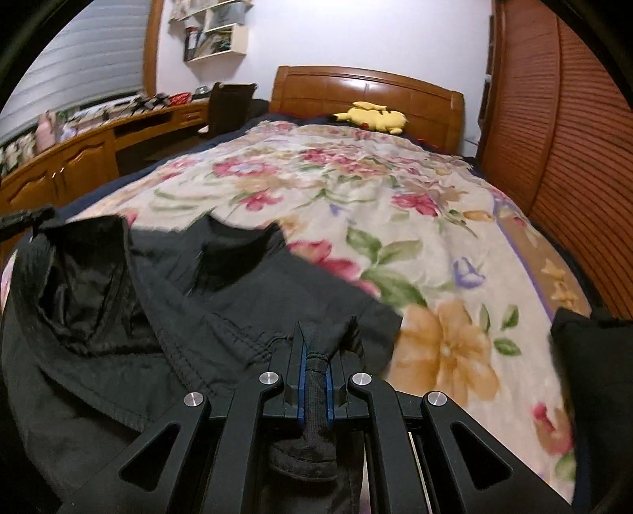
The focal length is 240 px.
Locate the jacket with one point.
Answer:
[178, 308]

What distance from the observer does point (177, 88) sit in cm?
141.3

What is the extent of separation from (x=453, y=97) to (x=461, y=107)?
88mm

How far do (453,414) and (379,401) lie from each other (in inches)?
0.92

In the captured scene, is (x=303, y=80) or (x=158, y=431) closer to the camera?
(x=158, y=431)

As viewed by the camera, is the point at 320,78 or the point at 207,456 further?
the point at 320,78

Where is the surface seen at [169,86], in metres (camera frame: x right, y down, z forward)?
(-1.123, -1.353, 1.333)

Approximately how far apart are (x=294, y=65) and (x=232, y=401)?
6.421ft

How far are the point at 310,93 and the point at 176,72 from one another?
3.689 ft

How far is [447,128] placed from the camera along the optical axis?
4.364 feet

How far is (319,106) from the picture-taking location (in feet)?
4.83

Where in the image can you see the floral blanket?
[396, 206]

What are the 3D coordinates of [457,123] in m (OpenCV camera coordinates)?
(0.988, -0.935, 1.297)

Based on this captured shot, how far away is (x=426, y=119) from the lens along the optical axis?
52.87 inches

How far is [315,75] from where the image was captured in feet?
4.53

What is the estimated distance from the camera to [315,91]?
1.43m

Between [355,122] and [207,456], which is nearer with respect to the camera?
[207,456]

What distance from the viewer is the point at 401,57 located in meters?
1.19

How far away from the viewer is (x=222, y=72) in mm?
1481
